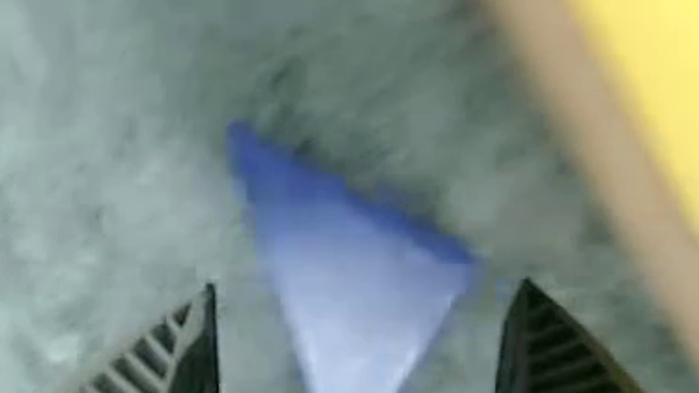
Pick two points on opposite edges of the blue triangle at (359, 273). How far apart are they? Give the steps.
True span: about 3.2 cm
Edges: (281, 300), (457, 241)
Apparent span = sqrt((457 - 281)^2 + (300 - 241)^2) = 186 px
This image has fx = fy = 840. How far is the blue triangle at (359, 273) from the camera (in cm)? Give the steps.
Depth = focal length * true span / apparent span = 840 * 3.2 / 186 = 14.5 cm
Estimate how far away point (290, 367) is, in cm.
15.5
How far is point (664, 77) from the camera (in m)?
0.13
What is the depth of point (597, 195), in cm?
14.1
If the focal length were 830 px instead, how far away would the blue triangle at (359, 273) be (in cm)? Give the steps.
Depth = focal length * true span / apparent span = 830 * 3.2 / 186 = 14.3 cm
